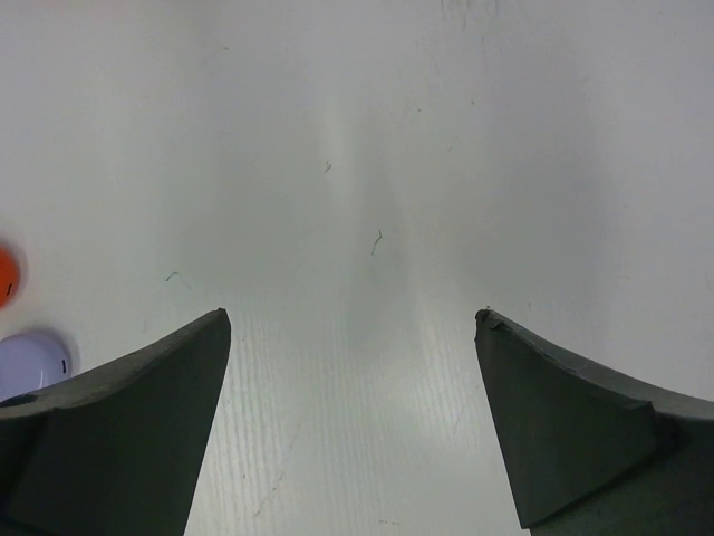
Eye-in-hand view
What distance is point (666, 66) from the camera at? Maybe 286 mm.
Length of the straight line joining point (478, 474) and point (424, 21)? Roughly 298 mm.
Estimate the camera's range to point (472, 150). That's 285 mm.
